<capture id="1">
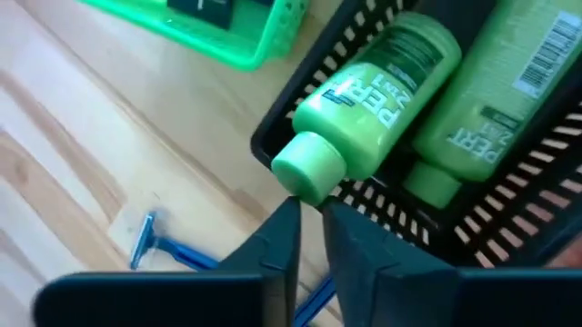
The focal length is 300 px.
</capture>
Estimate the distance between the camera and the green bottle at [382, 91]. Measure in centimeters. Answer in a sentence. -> Seen from the camera, the green bottle at [382, 91] lies at a depth of 11.2 cm.
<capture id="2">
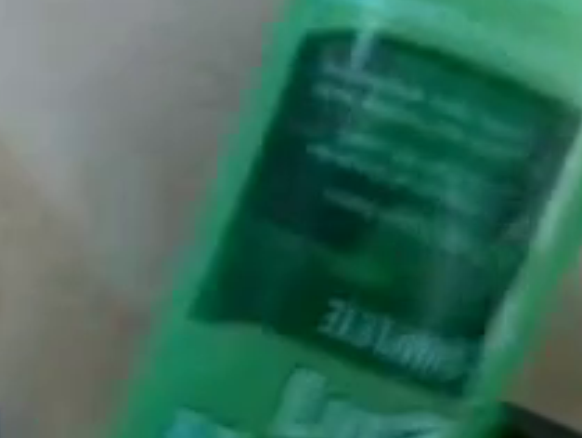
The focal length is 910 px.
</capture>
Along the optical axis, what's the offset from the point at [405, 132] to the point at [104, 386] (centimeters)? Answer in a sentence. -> The difference in camera distance, the point at [104, 386] minus the point at [405, 132], is 3.0 cm.
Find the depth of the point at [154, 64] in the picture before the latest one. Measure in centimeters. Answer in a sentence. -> The camera sees the point at [154, 64] in the picture before the latest one at a depth of 20.5 cm.
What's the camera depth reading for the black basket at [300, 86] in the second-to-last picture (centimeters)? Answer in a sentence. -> The camera is separated from the black basket at [300, 86] in the second-to-last picture by 12.3 cm.
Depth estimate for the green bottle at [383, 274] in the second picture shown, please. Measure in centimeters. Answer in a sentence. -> The distance between the camera and the green bottle at [383, 274] in the second picture shown comes out to 8.1 cm.
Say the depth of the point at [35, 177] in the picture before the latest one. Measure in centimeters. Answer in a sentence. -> Relative to the camera, the point at [35, 177] in the picture before the latest one sits at a depth of 25.4 cm.
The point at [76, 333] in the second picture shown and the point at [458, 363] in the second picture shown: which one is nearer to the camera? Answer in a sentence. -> Of the two, the point at [76, 333] in the second picture shown and the point at [458, 363] in the second picture shown, the one nearest the camera is the point at [458, 363] in the second picture shown.
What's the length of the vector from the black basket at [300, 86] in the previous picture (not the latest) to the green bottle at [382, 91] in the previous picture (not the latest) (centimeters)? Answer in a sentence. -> A string stretched from the black basket at [300, 86] in the previous picture (not the latest) to the green bottle at [382, 91] in the previous picture (not the latest) would measure 3.3 cm.
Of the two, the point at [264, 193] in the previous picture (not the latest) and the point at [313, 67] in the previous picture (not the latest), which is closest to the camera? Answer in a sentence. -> Of the point at [313, 67] in the previous picture (not the latest) and the point at [264, 193] in the previous picture (not the latest), the one nearer the lens is the point at [313, 67] in the previous picture (not the latest).
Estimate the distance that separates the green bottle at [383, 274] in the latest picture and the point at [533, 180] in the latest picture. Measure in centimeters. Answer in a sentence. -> The actual distance between the green bottle at [383, 274] in the latest picture and the point at [533, 180] in the latest picture is close to 1.5 cm.
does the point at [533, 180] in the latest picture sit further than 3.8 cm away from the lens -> yes
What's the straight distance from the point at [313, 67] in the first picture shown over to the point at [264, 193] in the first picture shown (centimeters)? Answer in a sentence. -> The straight-line distance between the point at [313, 67] in the first picture shown and the point at [264, 193] in the first picture shown is 9.7 cm.
